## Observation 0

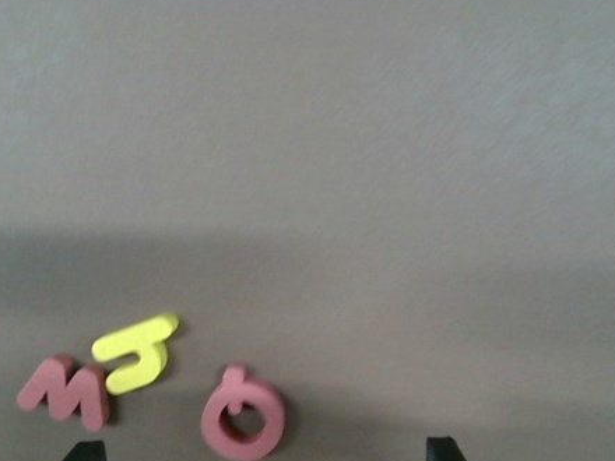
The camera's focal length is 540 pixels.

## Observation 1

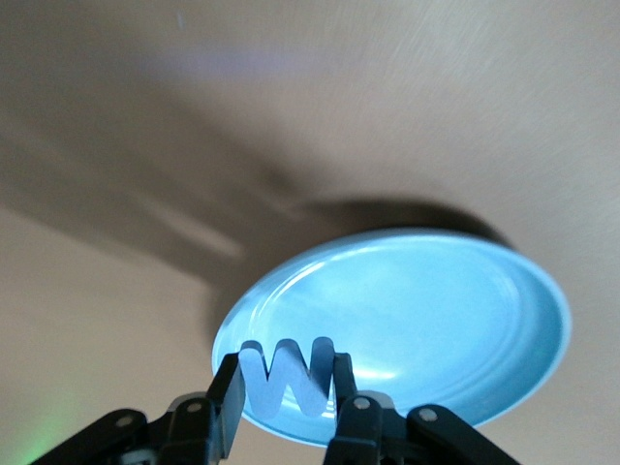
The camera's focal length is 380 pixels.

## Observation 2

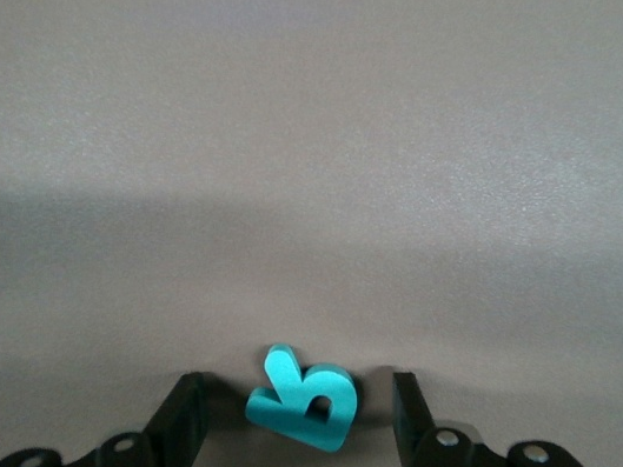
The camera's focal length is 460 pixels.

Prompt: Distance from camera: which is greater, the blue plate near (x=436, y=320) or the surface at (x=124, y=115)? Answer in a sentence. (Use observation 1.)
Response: The blue plate near (x=436, y=320), it's more distant.

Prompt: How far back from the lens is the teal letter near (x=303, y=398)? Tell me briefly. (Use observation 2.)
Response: 5.9 inches, roughly.

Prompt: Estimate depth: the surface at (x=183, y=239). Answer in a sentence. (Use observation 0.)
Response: I'd say 8.3 inches.

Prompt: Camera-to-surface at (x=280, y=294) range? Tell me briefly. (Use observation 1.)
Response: Depth: 7.8 inches.

